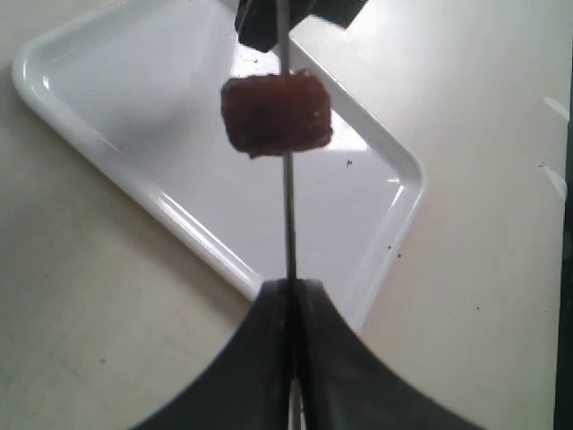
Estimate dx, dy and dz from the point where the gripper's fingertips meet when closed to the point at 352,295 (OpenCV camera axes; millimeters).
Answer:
(43, 34, 171)

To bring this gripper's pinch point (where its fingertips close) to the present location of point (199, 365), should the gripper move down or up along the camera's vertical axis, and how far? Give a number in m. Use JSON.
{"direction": "down", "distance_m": 0.058}

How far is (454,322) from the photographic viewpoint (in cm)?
32.5

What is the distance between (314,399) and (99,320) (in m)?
0.18

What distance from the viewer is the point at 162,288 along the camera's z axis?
241 mm

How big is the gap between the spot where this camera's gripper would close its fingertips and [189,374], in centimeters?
13.6

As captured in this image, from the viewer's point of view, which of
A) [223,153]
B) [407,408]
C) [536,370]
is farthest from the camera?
[536,370]

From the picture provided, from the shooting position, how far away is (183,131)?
11.24 inches

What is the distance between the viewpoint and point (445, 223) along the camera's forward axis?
0.36 metres

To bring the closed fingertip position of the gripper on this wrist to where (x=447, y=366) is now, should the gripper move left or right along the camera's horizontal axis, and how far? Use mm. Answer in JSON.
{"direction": "right", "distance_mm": 110}

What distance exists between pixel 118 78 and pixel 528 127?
0.42m

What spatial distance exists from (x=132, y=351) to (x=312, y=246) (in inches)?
4.98

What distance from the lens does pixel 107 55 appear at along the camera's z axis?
284 mm

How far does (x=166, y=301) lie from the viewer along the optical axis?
0.24 m

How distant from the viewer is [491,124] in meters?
0.45

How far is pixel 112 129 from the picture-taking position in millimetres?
264

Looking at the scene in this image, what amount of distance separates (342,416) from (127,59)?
28.0cm

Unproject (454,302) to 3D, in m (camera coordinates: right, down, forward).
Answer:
(0.127, 0.081, 0.333)

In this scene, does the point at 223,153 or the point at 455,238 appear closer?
the point at 223,153

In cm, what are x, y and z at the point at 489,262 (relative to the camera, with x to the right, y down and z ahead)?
(17.0, 5.6, 36.9)

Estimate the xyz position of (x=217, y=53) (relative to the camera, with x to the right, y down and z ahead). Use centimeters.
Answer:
(-5.0, -10.4, 32.6)

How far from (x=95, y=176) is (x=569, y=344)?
383 mm

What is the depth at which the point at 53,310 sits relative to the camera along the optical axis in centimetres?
21.4

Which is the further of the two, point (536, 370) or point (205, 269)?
point (536, 370)

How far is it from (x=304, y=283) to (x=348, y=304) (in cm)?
18.5

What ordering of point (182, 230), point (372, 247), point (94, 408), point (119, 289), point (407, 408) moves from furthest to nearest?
point (372, 247) → point (182, 230) → point (119, 289) → point (94, 408) → point (407, 408)

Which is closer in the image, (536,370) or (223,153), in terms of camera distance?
(223,153)
